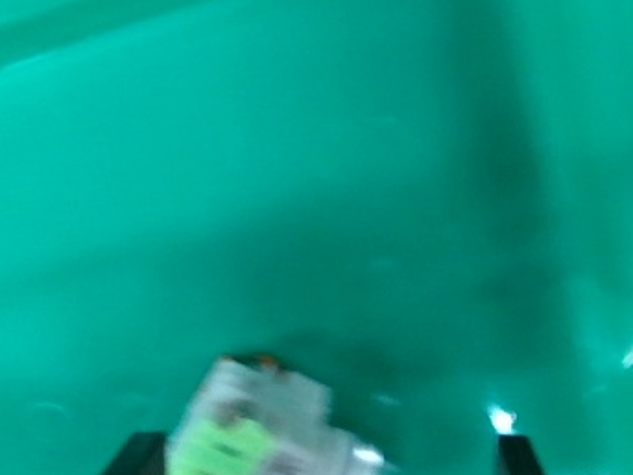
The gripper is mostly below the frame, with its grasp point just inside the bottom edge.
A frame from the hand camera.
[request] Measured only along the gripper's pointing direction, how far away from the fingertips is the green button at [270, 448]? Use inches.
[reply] 1.6 in.
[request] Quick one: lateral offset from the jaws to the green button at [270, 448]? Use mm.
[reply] 20 mm to the left.
